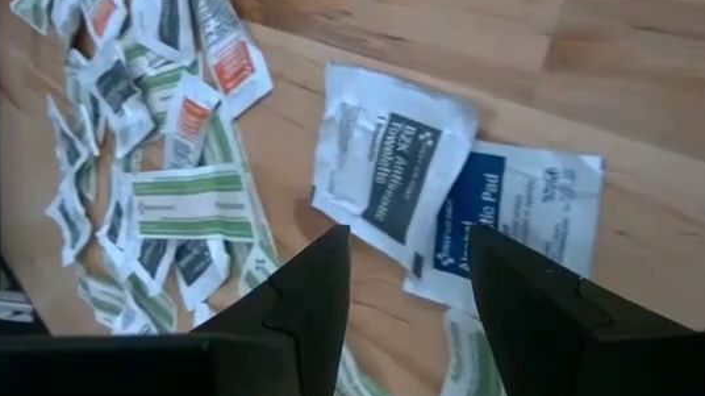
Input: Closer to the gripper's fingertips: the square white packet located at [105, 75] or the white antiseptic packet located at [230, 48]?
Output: white antiseptic packet
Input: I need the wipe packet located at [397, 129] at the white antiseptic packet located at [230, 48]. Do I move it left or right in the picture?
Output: left
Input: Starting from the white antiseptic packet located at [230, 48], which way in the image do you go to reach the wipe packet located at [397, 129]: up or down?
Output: down
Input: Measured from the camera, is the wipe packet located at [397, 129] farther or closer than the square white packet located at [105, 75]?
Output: closer
